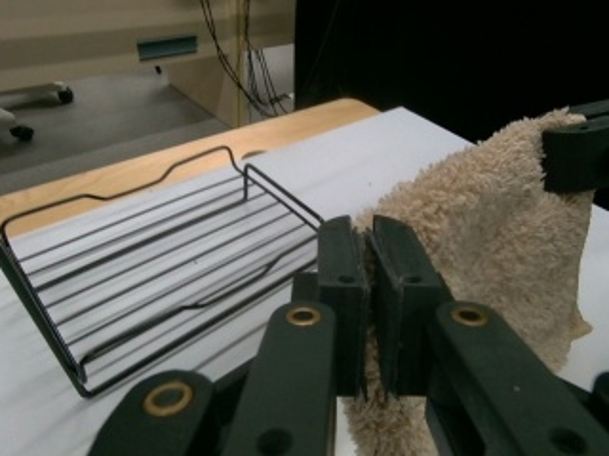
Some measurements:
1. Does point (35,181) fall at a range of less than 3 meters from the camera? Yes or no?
yes
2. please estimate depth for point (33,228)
Approximately 0.39 meters.
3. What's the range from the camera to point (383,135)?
I'd say 0.56 meters.
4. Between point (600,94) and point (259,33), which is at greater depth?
My answer is point (259,33).
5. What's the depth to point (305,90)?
Somewhere near 1.52 meters.
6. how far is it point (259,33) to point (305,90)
I get 0.31 meters.
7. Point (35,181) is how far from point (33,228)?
Just about 1.19 meters.
